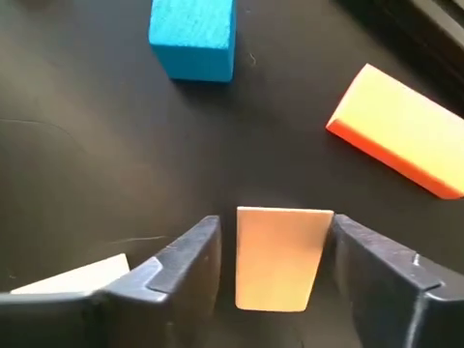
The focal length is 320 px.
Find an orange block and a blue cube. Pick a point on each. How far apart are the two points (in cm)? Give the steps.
Orange block: pixel (389, 120), depth ≈ 12.1 cm
Blue cube: pixel (190, 23), depth ≈ 10.7 cm
Difference across the image ≈ 8.0 cm
Depth difference = 12.1 - 10.7 = 1.4 cm
Distance = sqrt(difference across the image^2 + depth difference^2) = sqrt(8.0^2 + 1.4^2) = 8.1 cm
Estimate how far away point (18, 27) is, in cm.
13.8
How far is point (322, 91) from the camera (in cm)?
13.8
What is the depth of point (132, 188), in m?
0.132
